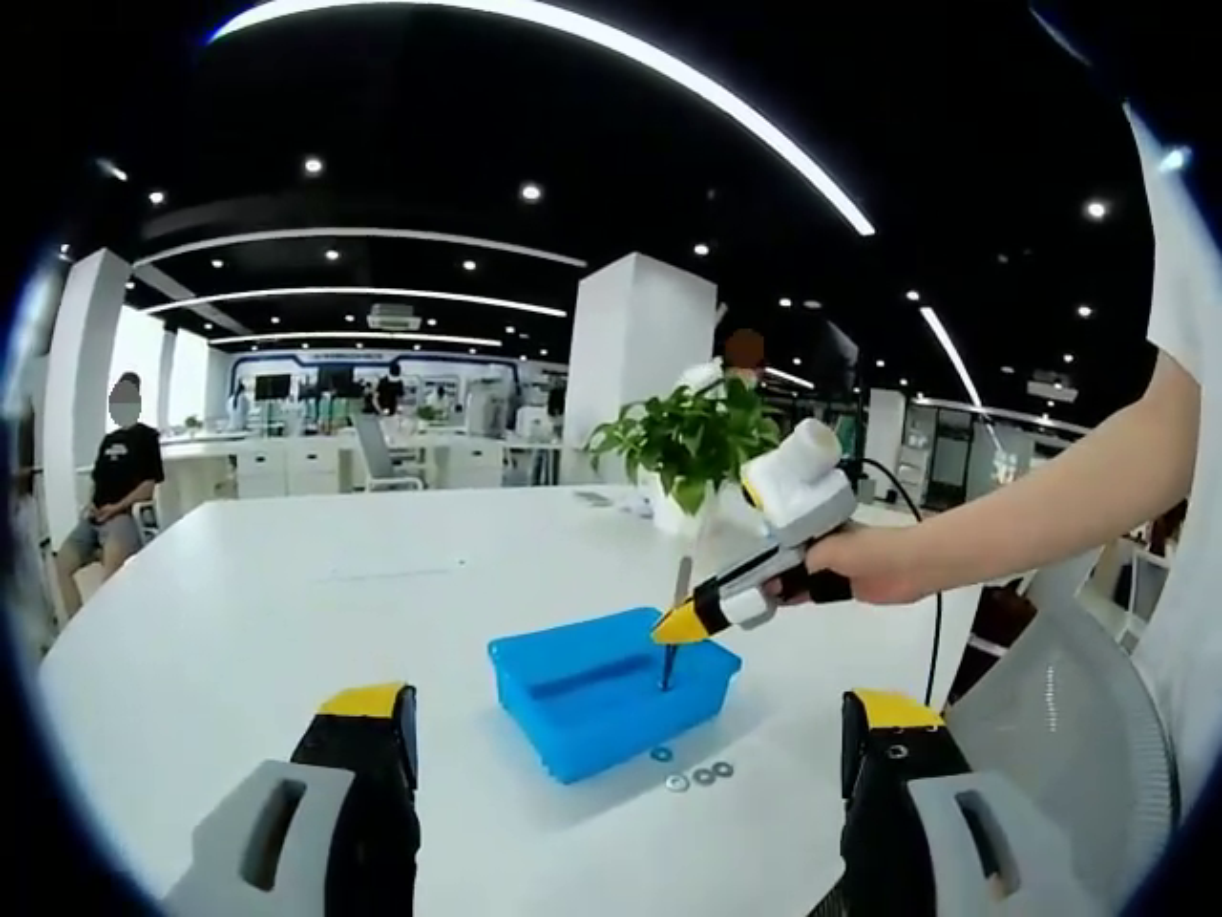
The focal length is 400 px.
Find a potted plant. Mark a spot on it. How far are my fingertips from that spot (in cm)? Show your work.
Where the fingertips would meet: at (645, 686), depth: about 11.6 cm
Potted plant: at (690, 438), depth: about 71.2 cm
Forward = object depth - fingertip depth = 71.2 - 11.6 = 59.6 cm
Right of the fingertips: about 9.8 cm
Down from the fingertips: about -16.5 cm
Straight-line distance = sqrt(forward^2 + right^2 + down^2) = sqrt(59.6^2 + 9.8^2 + (-16.5)^2) = 62.6 cm
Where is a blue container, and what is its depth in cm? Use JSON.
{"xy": [579, 686], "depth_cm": 32.2}
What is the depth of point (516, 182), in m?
2.15
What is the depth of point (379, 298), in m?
4.00
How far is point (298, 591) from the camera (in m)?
0.38
